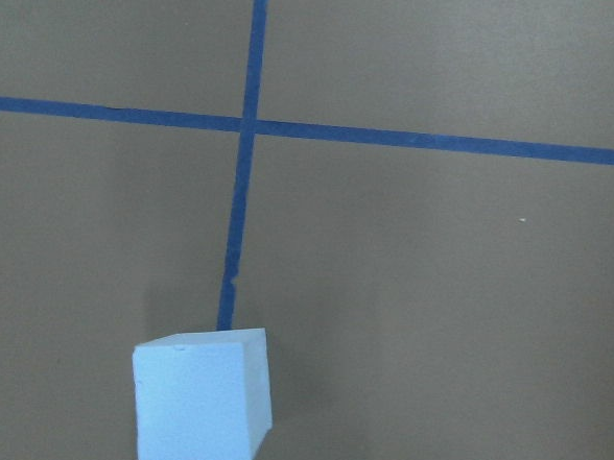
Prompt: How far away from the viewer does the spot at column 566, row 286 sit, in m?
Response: ~0.280 m.

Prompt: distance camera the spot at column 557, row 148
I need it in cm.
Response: ~28.8 cm.

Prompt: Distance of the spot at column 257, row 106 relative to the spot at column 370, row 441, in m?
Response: ~0.213 m.

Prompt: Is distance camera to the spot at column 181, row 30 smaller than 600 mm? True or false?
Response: True.

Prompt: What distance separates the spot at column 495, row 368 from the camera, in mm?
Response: ~279 mm.

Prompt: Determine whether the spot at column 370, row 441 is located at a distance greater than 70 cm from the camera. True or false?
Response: False.

